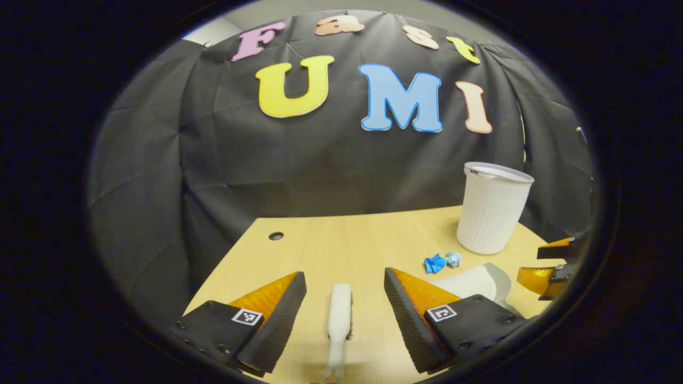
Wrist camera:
Relative to the camera, the spot at (445, 228) is deeper than the spot at (465, 208) by 13.2 centimetres.
Measured from the camera, the broom located at (339, 314) is 21.2 centimetres away.
The spot at (321, 223) and the broom located at (339, 314) are 42.3 centimetres apart.
